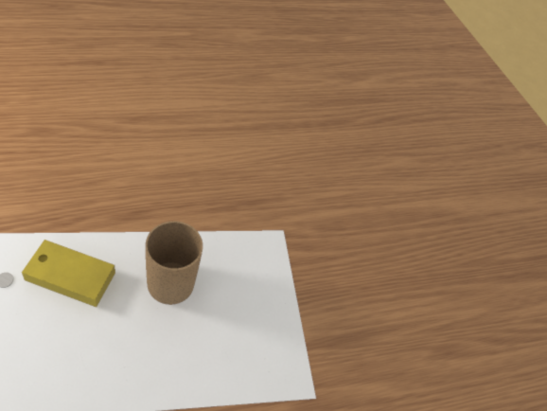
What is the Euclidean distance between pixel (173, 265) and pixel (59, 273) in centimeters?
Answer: roughly 14 cm
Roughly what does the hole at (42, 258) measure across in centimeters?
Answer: roughly 1 cm
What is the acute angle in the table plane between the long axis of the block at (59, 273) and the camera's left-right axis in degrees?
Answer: roughly 15 deg
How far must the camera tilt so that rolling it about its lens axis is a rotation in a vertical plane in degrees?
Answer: roughly 52 deg
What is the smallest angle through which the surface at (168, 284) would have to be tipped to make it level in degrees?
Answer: roughly 88 deg
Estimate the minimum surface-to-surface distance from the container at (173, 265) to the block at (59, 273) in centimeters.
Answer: roughly 4 cm
